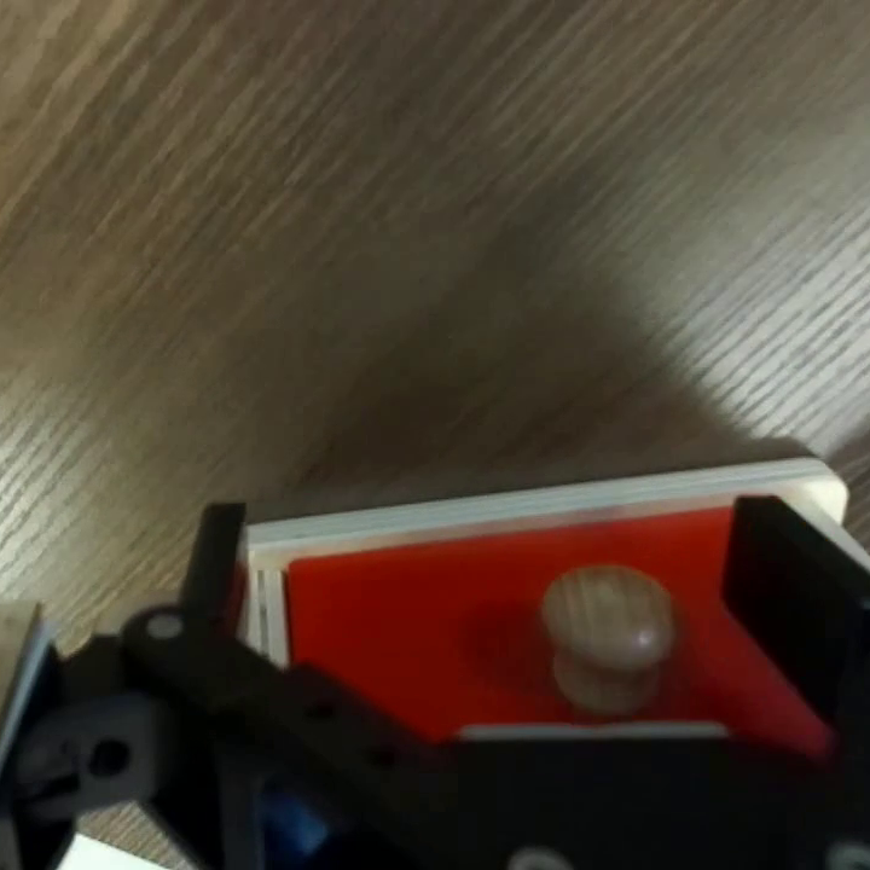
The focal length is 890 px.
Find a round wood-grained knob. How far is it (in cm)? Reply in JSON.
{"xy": [609, 621], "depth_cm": 15.6}
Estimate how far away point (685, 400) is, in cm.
19.7
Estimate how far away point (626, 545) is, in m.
0.18
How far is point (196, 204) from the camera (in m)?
0.17
